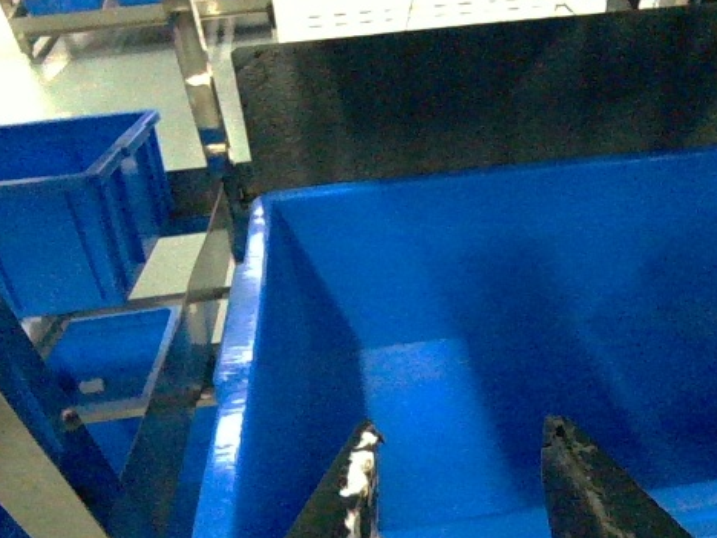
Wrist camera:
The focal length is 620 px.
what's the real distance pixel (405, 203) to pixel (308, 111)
~10.7 centimetres

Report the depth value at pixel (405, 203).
~52.4 centimetres

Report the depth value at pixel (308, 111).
~50.4 centimetres

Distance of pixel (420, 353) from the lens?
~58.2 centimetres

